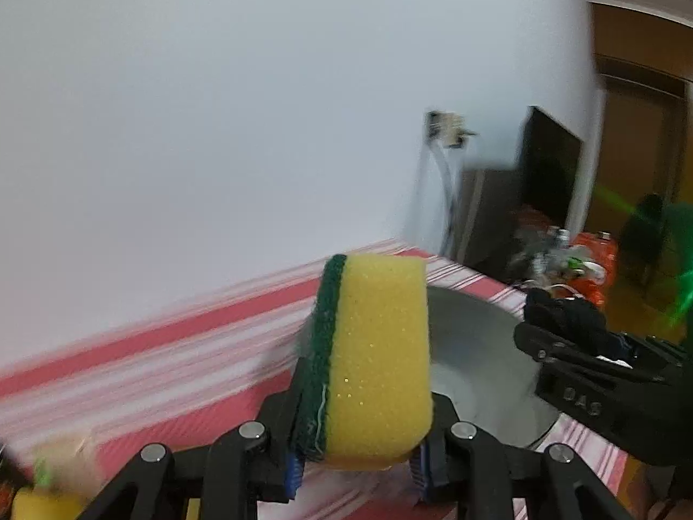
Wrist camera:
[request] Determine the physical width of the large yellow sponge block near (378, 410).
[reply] 26 mm.
